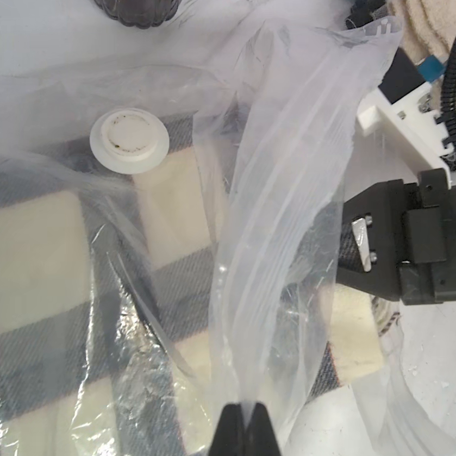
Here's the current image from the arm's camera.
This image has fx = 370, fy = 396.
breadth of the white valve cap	6.6 centimetres.
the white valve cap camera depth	32.6 centimetres.
